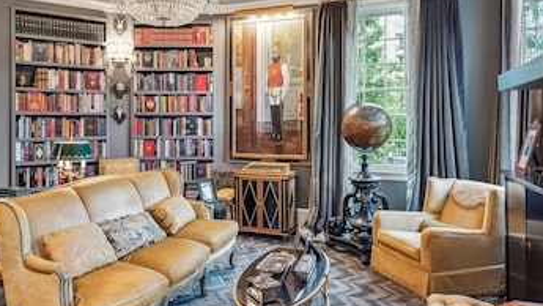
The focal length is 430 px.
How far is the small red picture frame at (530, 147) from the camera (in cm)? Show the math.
Endpoints: (536, 120), (521, 174)
True span ≈ 39.9 cm
Apparent span = √((536 − 521)² + (174 − 120)²) = 56 px
Distance = focal length × true span ÷ apparent span = 430 × 39.9 ÷ 56 = 306.4 cm
